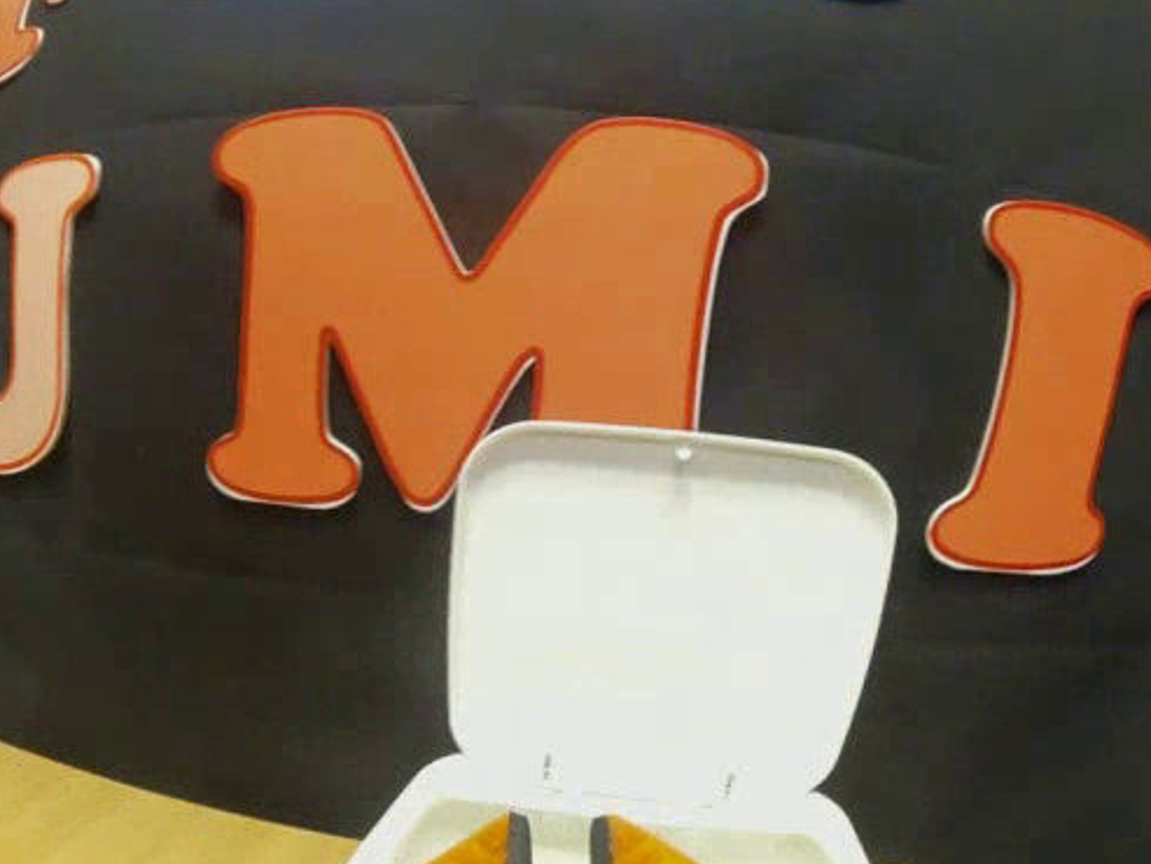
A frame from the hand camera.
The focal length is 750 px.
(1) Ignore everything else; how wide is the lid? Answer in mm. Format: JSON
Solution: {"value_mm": 167}
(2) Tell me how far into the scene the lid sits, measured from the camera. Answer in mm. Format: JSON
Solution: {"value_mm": 279}
